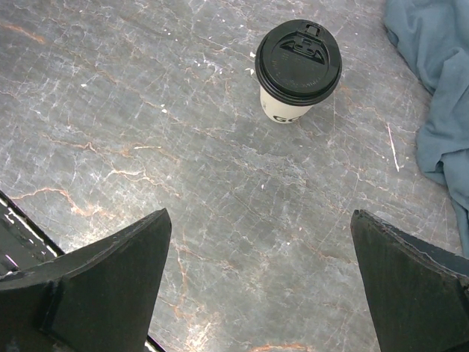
### lateral delta fingertips to the coffee
A) right 3.5cm B) left 3.5cm
A

### How far ahead of the fingertips is the coffee, measured along the gripper's pointing direction?
A) 79.1cm B) 40.4cm C) 20.6cm D) 10.5cm
C

